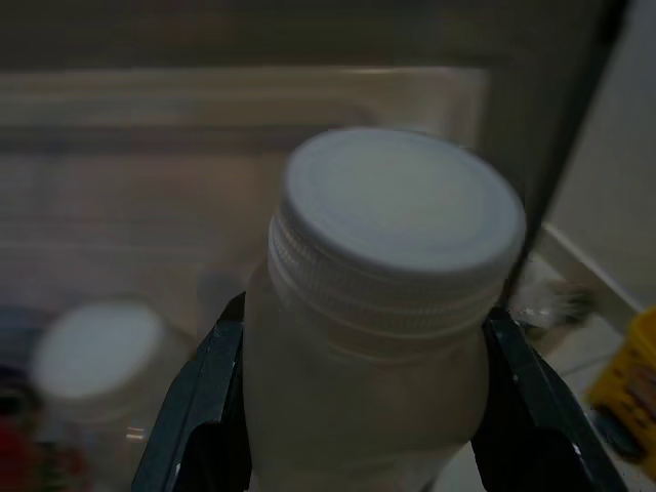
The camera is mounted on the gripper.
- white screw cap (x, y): (395, 236)
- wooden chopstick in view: No.
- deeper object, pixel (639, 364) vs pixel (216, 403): Pixel (639, 364).
